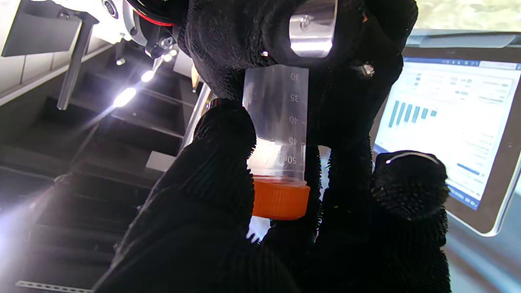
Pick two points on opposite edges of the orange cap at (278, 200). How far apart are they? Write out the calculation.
Physical size ≈ 1.7 cm
Opposite edges: (275, 219), (282, 181)
Apparent size = √((282 − 275)² + (219 − 181)²) = 39 px
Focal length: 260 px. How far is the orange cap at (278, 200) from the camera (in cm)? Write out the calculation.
Depth = focal length × physical size / apparent size = 260 × 1.7 / 39 = 11.3 cm
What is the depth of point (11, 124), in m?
3.069
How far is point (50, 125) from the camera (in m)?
3.662
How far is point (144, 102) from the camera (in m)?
4.043
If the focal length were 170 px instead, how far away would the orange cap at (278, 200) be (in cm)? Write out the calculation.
Depth = focal length × physical size / apparent size = 170 × 1.7 / 39 = 7.4 cm
